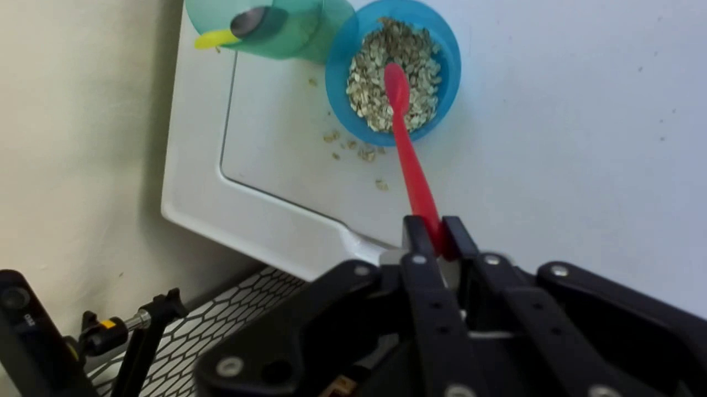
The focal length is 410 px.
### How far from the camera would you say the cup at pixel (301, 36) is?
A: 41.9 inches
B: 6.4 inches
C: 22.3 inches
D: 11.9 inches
D

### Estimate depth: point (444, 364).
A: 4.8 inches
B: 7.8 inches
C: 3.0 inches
C

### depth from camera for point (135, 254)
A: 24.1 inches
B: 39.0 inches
A

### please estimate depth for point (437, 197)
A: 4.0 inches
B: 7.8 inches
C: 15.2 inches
C

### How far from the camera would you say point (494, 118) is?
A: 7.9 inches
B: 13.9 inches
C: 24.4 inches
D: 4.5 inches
B

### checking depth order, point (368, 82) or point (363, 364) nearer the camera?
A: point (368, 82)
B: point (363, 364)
B

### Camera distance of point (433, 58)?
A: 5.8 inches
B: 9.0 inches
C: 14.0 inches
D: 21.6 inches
C

